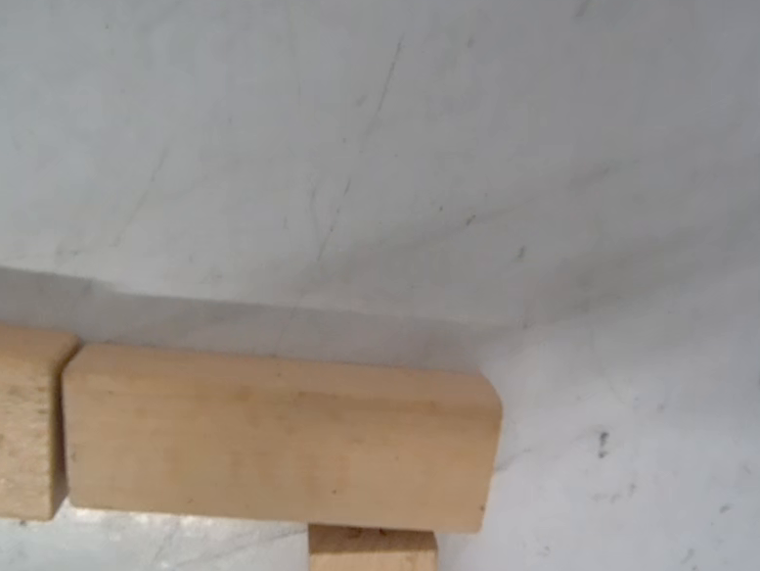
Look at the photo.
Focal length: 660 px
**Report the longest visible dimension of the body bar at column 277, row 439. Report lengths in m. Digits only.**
0.075

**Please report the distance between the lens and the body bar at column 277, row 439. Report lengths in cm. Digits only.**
11.5

